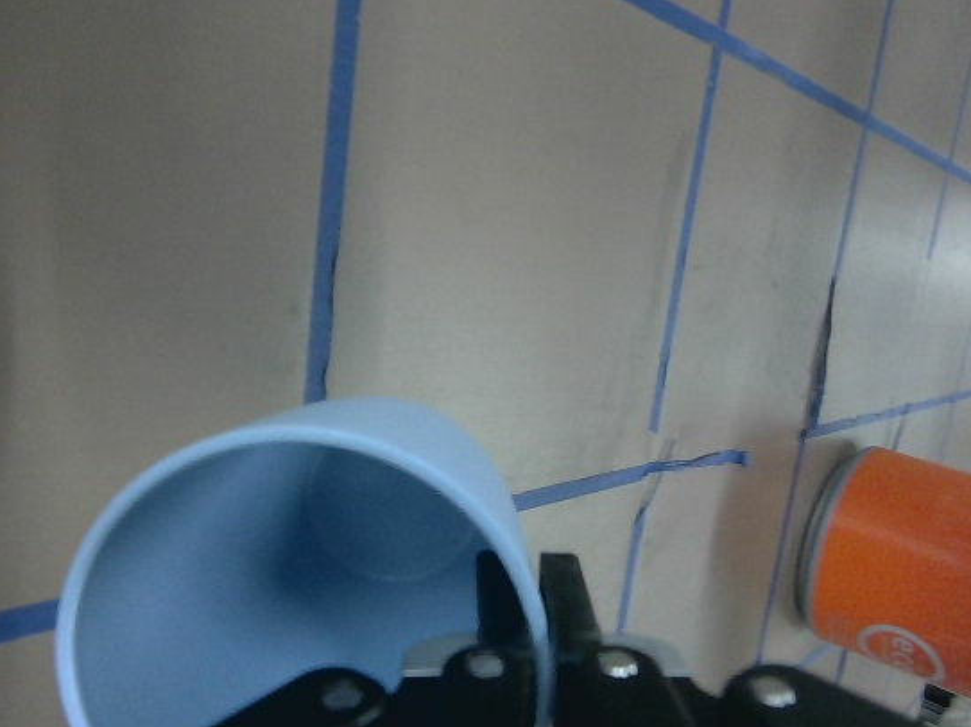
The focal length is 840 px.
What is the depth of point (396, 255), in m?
0.310
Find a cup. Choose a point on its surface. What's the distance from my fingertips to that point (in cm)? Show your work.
Where the fingertips would meet: at (530, 599), depth ≈ 15.9 cm
Cup: at (309, 538), depth ≈ 20.5 cm
Forward = object depth - fingertip depth = 20.5 - 15.9 = 4.6 cm
Right of the fingertips ≈ -5.1 cm
Down from the fingertips ≈ -0.4 cm
Distance = √(forward² + right² + down²) = √(4.6² + (-5.1)² + (-0.4)²) = 6.9 cm
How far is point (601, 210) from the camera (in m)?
0.395
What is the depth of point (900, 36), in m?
0.607
